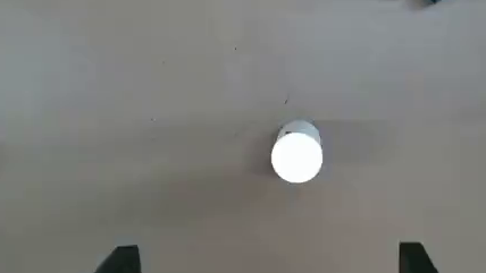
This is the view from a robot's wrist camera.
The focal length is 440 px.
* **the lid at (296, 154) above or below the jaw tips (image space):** above
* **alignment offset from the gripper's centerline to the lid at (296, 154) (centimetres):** right by 0.6, then down by 5.4
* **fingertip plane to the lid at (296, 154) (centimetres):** 33.3
